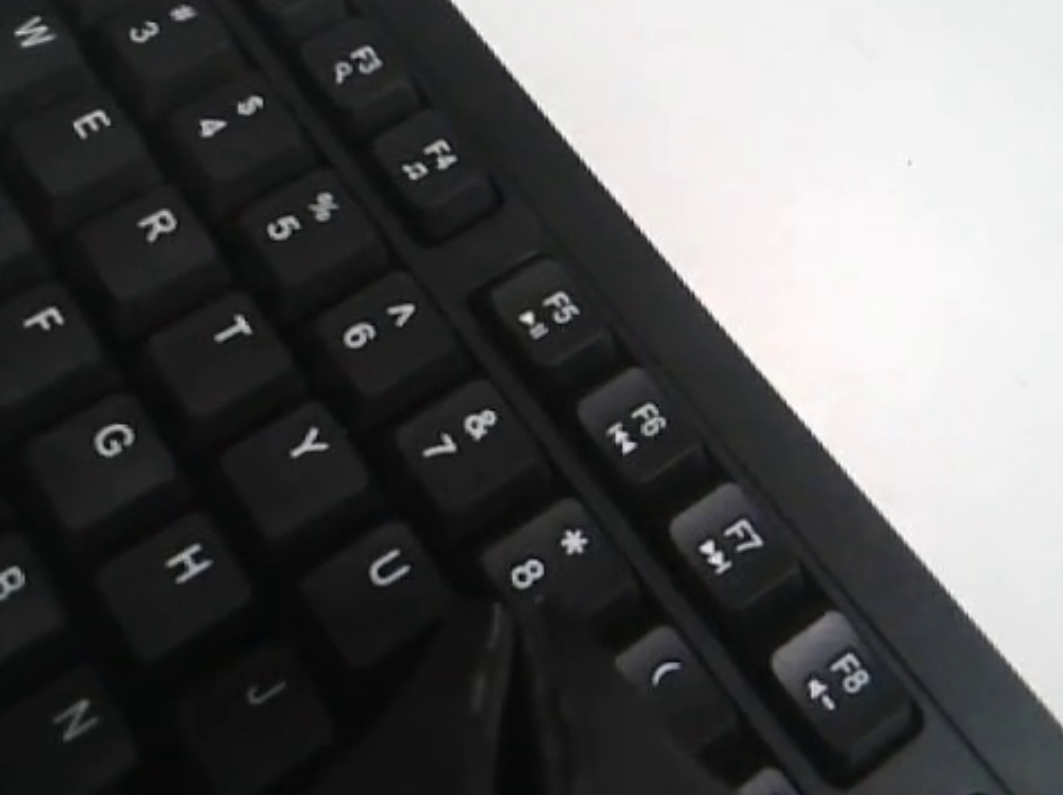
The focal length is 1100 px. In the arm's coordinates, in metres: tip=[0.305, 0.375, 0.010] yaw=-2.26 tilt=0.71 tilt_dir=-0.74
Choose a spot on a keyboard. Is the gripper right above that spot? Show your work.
Keyboard: at (223, 340)
Spot straight below the gripper: (510, 743)
Offset right in the picture ≈ -0.036 m
Offset up in the picture ≈ 0.049 m
Picture right, in the arm's axes = (cos(yaw), sin(yaw)) = (cos(-2.26), sin(-2.26)) = (-0.636, -0.772)
Picture up, in the arm's axes = (-sin(yaw), cos(yaw)) = (0.772, -0.636)
Move = offset right × picture right + offset up × picture up = -0.036 × (-0.636, -0.772) + 0.049 × (0.772, -0.636) = (0.061, -0.003) m
Target = tip + move = (0.305, 0.375) + (0.061, -0.003) = (0.366, 0.372) m
Distance to move = √(0.061² + (-0.003)²) = 0.061 m
Lined up (within 0.02 m)? 0.061 ≥ 0.02, so no
